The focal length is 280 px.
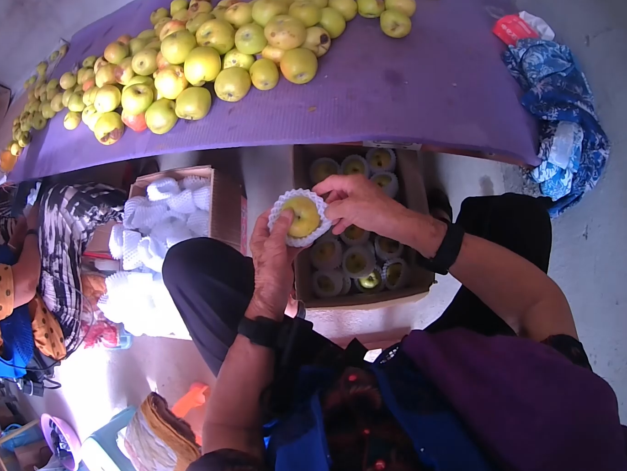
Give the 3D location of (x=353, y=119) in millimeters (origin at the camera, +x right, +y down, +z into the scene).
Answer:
(64, -179, 409)

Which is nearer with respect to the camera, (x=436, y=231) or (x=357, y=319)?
(x=436, y=231)

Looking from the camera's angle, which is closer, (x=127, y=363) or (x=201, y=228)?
(x=201, y=228)

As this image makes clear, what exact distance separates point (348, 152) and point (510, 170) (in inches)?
21.56

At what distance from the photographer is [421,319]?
0.755m

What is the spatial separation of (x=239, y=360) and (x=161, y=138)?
0.428 meters

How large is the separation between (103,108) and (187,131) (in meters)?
0.236

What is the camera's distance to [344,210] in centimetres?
34.2

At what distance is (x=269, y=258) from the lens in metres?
0.363

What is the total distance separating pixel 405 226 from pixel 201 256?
0.301m

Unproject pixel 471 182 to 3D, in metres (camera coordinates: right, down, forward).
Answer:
(0.520, -0.175, 0.807)

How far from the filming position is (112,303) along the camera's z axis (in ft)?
1.759

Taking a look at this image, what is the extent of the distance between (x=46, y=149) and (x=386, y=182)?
108.8 centimetres

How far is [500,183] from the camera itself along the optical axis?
0.792 metres

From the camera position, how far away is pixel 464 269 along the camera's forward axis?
29.8 centimetres

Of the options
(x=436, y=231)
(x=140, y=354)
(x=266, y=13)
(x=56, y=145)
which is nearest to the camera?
(x=436, y=231)

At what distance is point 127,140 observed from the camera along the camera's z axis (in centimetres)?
48.1

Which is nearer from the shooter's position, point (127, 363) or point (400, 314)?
point (400, 314)

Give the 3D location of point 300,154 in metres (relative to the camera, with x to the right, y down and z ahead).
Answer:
(-0.034, -0.228, 0.769)

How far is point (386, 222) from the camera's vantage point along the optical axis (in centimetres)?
32.3

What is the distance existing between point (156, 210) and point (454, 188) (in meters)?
0.872

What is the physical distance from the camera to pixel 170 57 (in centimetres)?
37.6

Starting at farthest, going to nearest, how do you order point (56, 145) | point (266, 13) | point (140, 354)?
point (140, 354) > point (56, 145) > point (266, 13)
